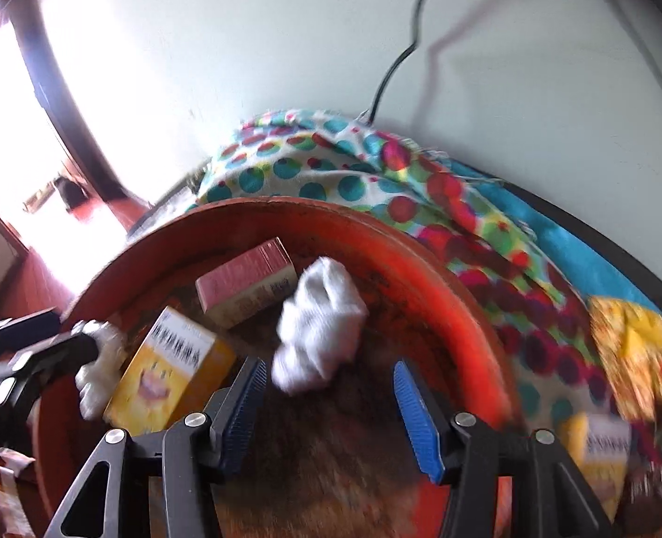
Depth difference? the point at (418, 283) vs. the point at (228, 471). Round it. Write numbers in words.
=> eleven centimetres
Depth to the point at (412, 85), please. Round it. Write numbers in words.
=> twenty-five centimetres
What's the distance to the point at (295, 163) from the camera position? Round it. Write numbers in words.
=> twenty-five centimetres
What's the straight distance from the point at (424, 514) over to the point at (228, 471)? Round it. Write numbers in words.
=> twelve centimetres
